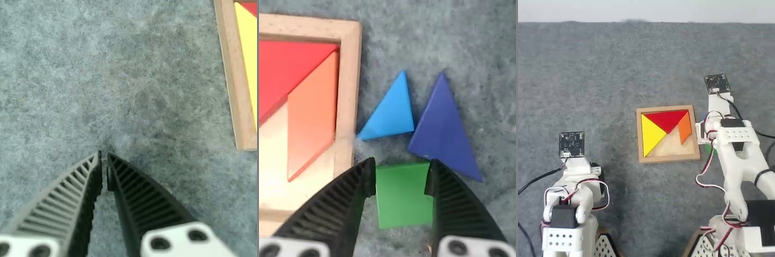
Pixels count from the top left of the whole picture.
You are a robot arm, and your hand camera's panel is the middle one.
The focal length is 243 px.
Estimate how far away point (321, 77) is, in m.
0.130
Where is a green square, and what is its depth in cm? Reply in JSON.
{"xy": [403, 195], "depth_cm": 13.7}
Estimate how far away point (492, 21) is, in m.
0.137
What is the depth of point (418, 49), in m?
0.138
